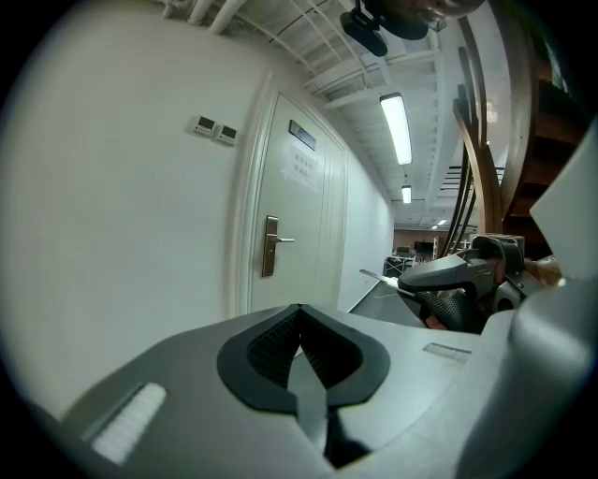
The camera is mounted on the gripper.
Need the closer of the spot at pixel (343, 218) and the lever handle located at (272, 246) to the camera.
The lever handle located at (272, 246)
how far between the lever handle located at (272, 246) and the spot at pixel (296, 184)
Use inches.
16.4in
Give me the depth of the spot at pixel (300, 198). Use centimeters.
90.3cm
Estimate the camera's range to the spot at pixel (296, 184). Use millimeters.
860mm
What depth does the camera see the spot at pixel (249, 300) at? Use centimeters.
68.1cm
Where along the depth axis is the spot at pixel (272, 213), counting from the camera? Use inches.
29.7in
